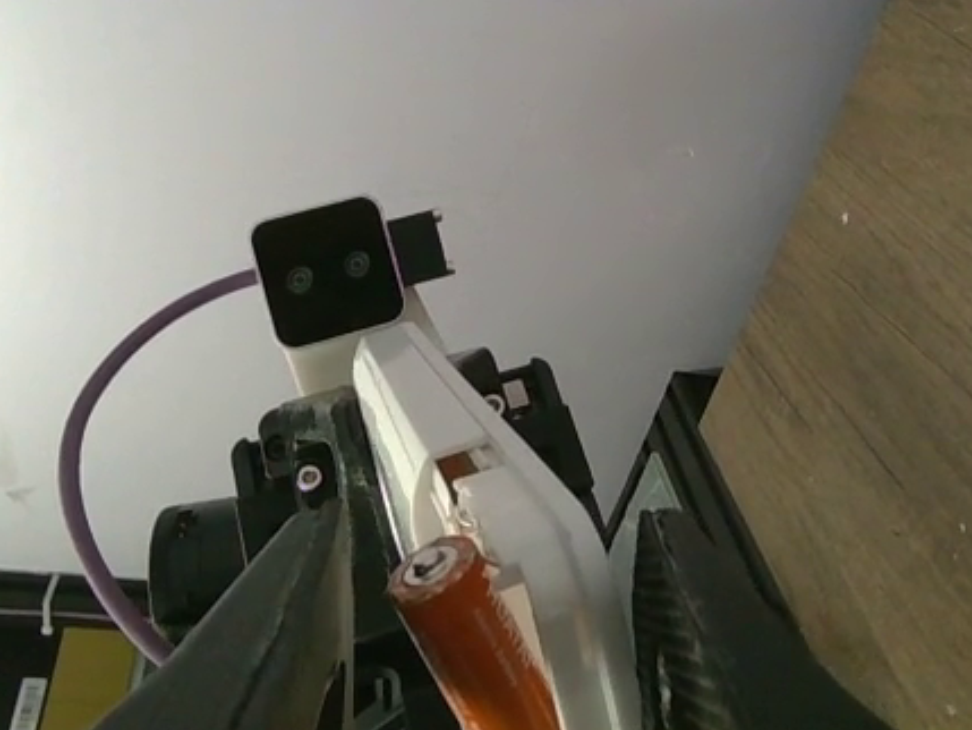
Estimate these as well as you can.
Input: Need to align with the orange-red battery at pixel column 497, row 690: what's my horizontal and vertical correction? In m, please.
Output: Left: 0.003 meters; down: 0.011 meters.
